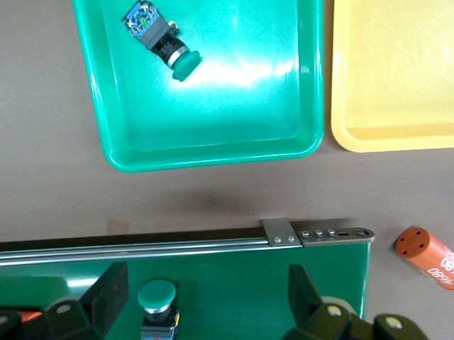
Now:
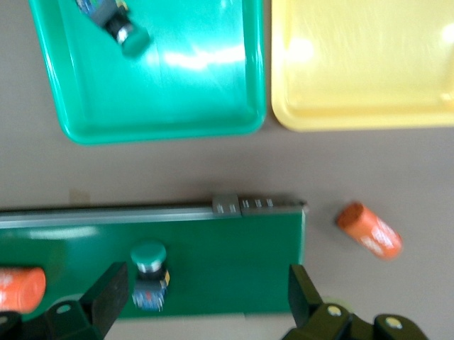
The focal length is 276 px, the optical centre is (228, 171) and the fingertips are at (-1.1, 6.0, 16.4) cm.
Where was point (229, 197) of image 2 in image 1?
[283, 226]
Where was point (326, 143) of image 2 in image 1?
[385, 164]
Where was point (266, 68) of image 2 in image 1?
[323, 86]
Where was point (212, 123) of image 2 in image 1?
[264, 147]
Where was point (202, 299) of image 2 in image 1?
out of view
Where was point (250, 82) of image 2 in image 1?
[306, 102]
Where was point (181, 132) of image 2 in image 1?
[233, 157]
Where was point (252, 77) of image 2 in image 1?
[309, 97]
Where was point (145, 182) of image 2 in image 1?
[190, 210]
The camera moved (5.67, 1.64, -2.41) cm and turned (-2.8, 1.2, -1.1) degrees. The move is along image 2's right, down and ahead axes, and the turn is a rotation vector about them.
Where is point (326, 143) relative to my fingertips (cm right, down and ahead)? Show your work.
Match in image 1: (385, 164)
Lens distortion: small
Without the rotation = (385, 164) rotated by (2.8, -1.2, 1.1) degrees = (378, 154)
Parallax in x = 378 - 326 = 52 px
Pixels from centre = 378 - 228 = 150 px
Depth = (focal length * move right - pixels from centre * move ahead) / parallax = (276 * 5.67 - 150 * (-2.41)) / 52 = (1564.92 - (-361.5)) / 52 = 1926.42 / 52 = 37.0 cm
Right of the camera = (x - centre x) * depth / focal length = (326 - 228) * 37.0 / 276 = 13.1 cm
Down from the camera = (y - centre y) * depth / focal length = (143 - 171) * 37.0 / 276 = -3.8 cm
Offset = (right, down, depth) - fingertips = (13.1, -3.8, 37.0) - (-1.1, 6.0, 16.4) = (14.2, -9.8, 20.6) cm
Between the fingers? no
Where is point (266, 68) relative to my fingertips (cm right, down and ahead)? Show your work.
Match in image 1: (323, 86)
Lens distortion: small
Without the rotation = (323, 86) rotated by (2.8, -1.2, 1.1) degrees = (320, 73)
Parallax in x = 320 - 266 = 54 px
Pixels from centre = 320 - 228 = 92 px
Depth = (focal length * move right - pixels from centre * move ahead) / parallax = (276 * 5.67 - 92 * (-2.41)) / 54 = (1564.92 - (-221.72)) / 54 = 1786.64 / 54 = 33.1 cm
Right of the camera = (x - centre x) * depth / focal length = (266 - 228) * 33.1 / 276 = 4.6 cm
Down from the camera = (y - centre y) * depth / focal length = (68 - 171) * 33.1 / 276 = -12.4 cm
Offset = (right, down, depth) - fingertips = (4.6, -12.4, 33.1) - (-1.1, 6.0, 16.4) = (5.7, -18.4, 16.7) cm
Between the fingers? no
